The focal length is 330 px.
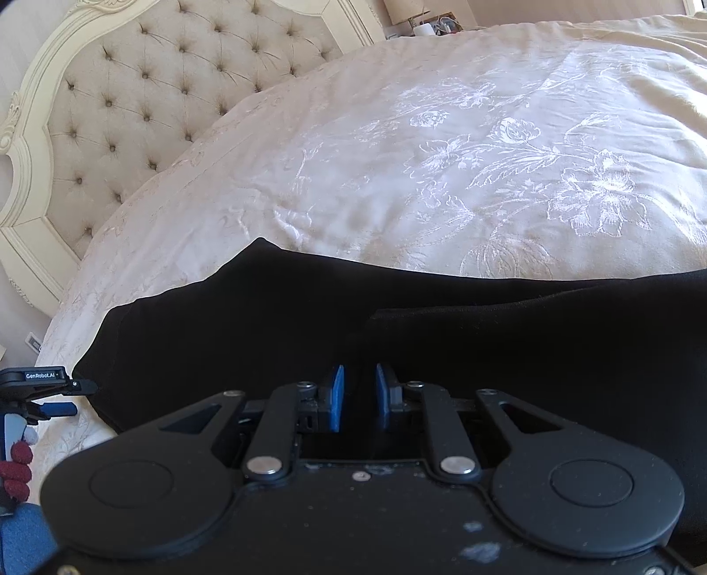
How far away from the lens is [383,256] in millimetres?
225

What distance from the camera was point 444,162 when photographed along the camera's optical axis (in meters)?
0.274

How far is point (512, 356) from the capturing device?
12.1 cm

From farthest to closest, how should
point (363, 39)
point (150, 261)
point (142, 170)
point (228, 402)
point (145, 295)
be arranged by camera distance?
point (363, 39) > point (142, 170) > point (150, 261) > point (145, 295) > point (228, 402)

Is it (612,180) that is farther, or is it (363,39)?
(363,39)

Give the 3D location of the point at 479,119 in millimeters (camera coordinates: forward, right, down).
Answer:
(308, 126, -185)

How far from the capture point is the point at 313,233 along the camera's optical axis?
11.74 inches

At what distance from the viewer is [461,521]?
4.2cm

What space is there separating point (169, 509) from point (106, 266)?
31.89 inches

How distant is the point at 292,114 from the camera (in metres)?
0.722

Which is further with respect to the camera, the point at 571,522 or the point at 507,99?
the point at 507,99

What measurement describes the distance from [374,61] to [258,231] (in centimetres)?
75.6

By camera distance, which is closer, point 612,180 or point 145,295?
point 612,180

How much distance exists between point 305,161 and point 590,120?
1.189 feet

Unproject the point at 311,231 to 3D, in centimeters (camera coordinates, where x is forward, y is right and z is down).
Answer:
(30.2, -4.8, -5.5)

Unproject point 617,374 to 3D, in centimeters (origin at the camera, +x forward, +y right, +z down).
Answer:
(9.3, 9.3, 3.1)

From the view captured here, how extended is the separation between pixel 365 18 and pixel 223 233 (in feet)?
4.737

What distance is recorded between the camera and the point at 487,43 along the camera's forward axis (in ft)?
1.960

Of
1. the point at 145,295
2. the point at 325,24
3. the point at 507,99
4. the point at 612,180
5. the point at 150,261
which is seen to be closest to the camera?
the point at 612,180

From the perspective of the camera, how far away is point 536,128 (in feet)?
0.820

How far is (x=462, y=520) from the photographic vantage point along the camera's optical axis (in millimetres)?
42

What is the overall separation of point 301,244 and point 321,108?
0.541 metres

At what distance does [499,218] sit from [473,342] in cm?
10.0
